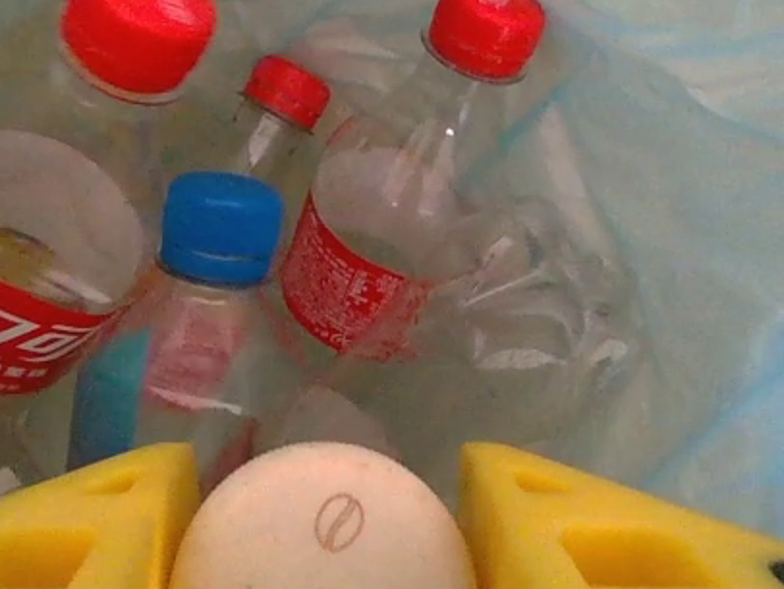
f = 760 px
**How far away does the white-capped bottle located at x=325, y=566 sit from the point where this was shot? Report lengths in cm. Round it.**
7 centimeters

